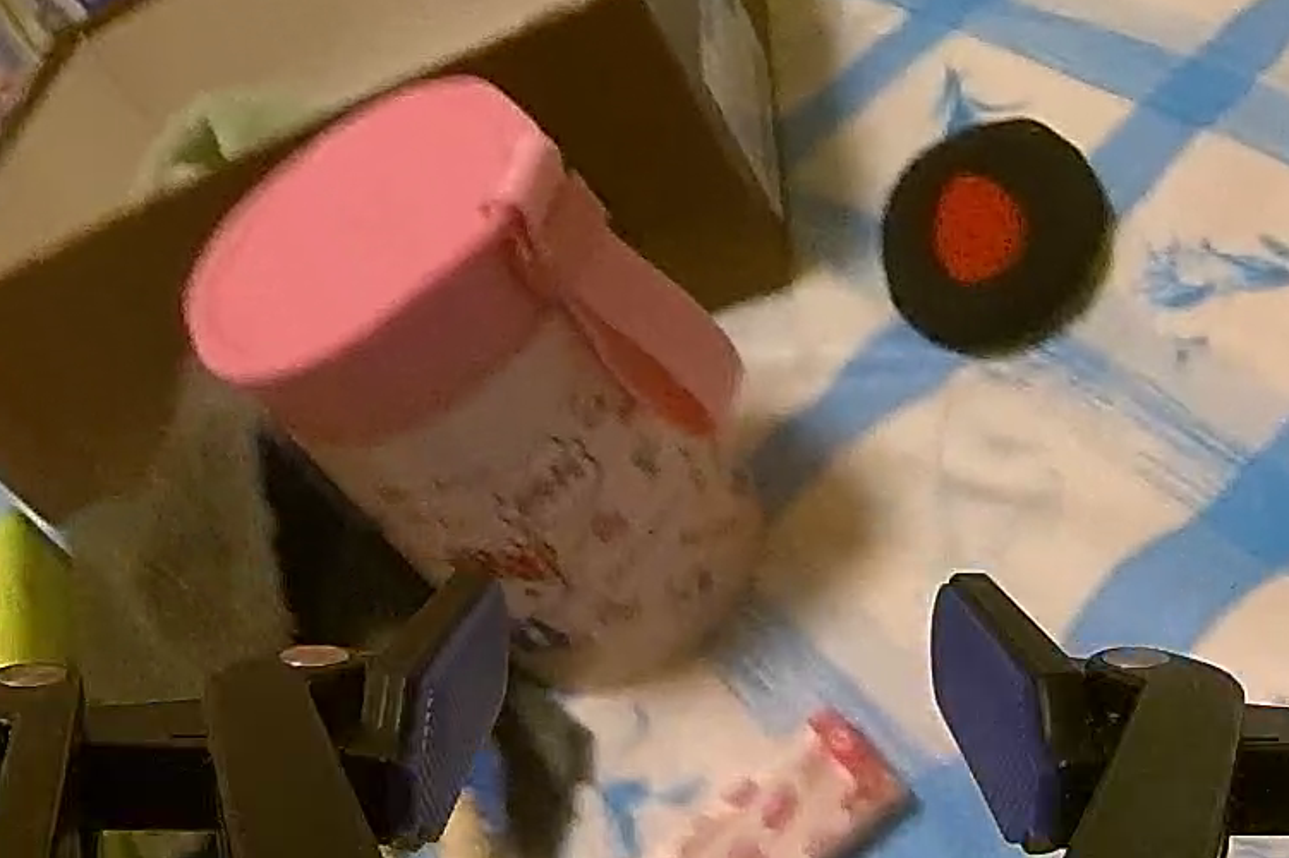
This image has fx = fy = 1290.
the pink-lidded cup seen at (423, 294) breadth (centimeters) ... 8.6
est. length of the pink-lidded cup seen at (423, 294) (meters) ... 0.159
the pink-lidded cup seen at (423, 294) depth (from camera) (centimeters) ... 24.5
